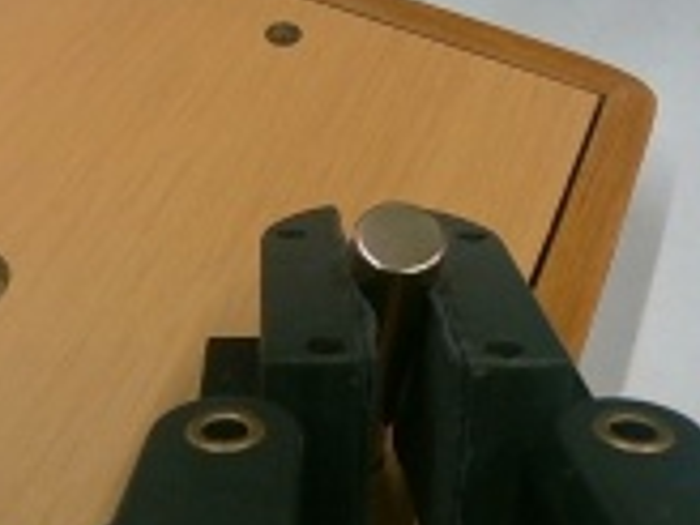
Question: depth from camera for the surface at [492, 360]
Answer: around 7.7 cm

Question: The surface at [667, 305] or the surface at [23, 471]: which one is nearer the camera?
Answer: the surface at [23, 471]

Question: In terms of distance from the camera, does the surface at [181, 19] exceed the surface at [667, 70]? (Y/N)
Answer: N

